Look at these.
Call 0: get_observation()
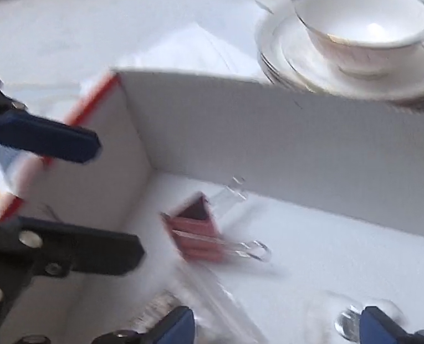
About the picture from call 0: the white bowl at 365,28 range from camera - 13.6 inches
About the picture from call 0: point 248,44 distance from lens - 18.4 inches
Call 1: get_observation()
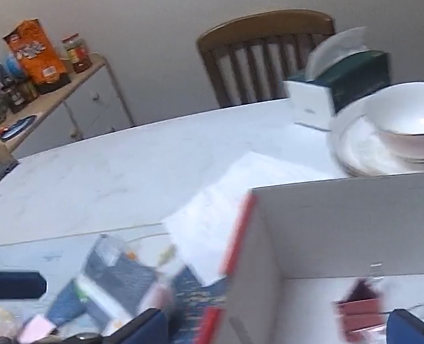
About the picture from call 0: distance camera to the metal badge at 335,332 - 8.3 inches
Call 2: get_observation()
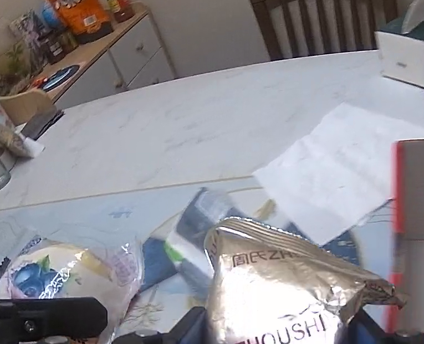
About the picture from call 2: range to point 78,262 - 7.2 inches
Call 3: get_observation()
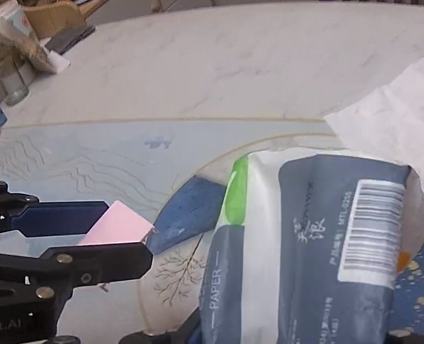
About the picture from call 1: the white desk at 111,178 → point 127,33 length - 33.8 inches
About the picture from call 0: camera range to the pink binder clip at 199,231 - 10.2 inches
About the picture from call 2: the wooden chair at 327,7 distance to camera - 46.4 inches
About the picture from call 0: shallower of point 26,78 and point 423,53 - point 423,53
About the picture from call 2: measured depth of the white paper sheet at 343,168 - 16.7 inches
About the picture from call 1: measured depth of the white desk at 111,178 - 26.4 inches
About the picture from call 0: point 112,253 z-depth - 5.7 inches
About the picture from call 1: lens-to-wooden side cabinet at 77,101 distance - 49.6 inches
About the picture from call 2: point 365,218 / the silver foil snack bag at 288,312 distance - 10.7 inches
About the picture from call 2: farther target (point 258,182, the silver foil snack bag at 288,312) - point 258,182
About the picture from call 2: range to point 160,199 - 19.8 inches
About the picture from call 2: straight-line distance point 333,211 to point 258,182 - 4.0 inches
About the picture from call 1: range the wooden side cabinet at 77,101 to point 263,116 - 31.1 inches
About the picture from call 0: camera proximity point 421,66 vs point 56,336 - point 56,336
